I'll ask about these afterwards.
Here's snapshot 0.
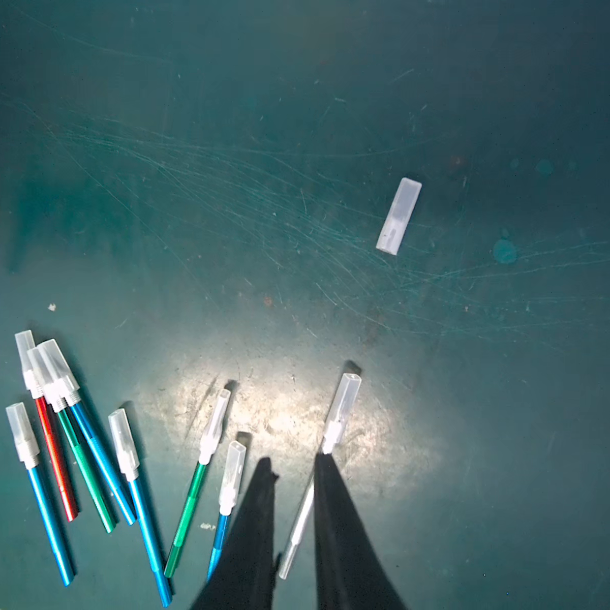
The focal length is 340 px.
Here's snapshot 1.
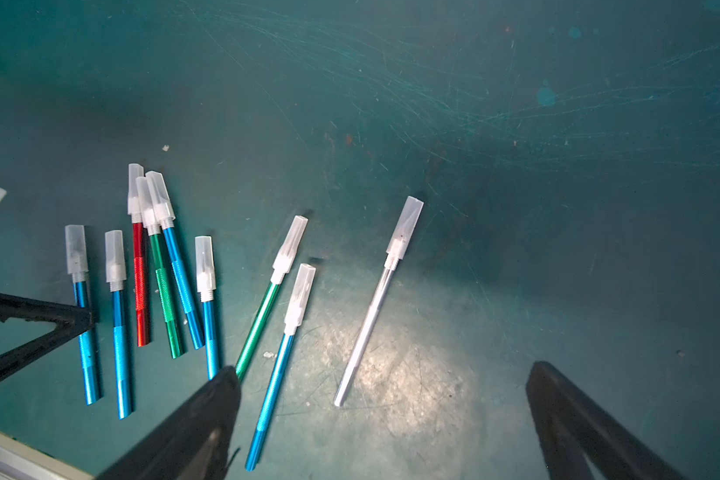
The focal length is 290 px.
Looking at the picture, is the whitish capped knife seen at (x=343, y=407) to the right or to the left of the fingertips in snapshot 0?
right

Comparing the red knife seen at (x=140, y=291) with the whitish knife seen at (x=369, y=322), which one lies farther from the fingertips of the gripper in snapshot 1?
red knife

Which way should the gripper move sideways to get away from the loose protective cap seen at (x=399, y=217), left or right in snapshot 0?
left

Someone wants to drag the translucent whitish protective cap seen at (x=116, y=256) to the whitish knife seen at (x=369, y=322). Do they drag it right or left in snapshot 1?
right

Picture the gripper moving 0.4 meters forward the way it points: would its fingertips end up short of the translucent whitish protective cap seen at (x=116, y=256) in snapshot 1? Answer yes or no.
no

